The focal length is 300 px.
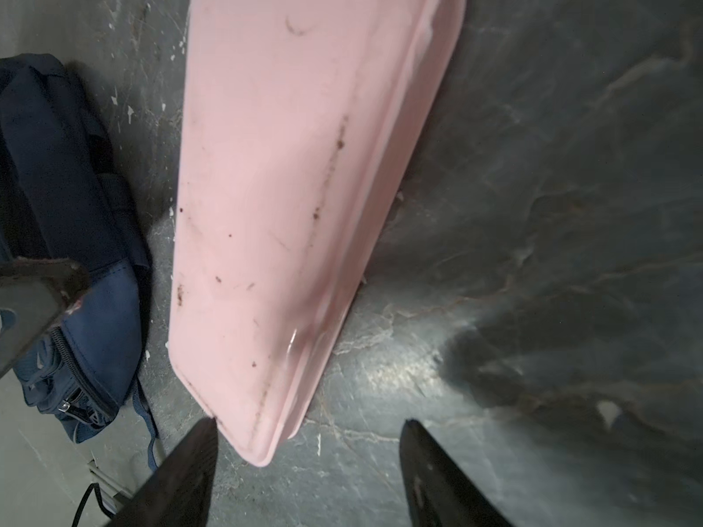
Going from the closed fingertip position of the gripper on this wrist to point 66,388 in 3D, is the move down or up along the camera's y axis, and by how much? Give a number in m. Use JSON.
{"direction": "down", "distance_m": 0.071}

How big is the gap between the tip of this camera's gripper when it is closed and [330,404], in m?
0.055

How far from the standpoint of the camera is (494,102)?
0.088m

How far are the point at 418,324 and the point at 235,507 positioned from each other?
0.228 m

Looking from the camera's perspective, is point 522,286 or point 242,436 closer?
point 522,286

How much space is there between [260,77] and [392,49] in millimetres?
43

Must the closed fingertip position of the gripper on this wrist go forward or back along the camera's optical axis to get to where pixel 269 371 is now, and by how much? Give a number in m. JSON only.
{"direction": "forward", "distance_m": 0.024}

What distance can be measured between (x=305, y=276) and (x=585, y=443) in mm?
94

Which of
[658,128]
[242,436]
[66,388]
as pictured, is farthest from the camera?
[66,388]

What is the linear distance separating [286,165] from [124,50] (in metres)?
0.183

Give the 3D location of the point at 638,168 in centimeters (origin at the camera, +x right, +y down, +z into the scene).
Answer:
(6.5, -2.1, 7.8)

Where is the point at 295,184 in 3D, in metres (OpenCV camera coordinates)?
(-0.018, -0.023, 0.091)

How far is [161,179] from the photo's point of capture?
183mm

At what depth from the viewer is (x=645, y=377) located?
0.086m

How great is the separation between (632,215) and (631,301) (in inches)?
0.79

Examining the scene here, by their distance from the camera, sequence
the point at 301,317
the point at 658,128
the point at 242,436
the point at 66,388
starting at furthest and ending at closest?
the point at 66,388, the point at 242,436, the point at 301,317, the point at 658,128

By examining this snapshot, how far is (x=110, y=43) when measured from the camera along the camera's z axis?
0.594ft

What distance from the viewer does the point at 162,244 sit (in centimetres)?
20.0

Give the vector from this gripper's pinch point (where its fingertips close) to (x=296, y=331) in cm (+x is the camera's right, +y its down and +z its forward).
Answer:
(-0.6, -2.7, 1.3)

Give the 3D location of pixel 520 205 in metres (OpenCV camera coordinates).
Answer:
(0.046, -0.015, 0.090)

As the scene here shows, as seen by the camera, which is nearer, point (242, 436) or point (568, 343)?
point (568, 343)

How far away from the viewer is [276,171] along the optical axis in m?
0.094

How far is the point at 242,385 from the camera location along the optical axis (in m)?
0.129

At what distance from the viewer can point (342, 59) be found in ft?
0.254

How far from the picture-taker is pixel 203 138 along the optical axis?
108mm
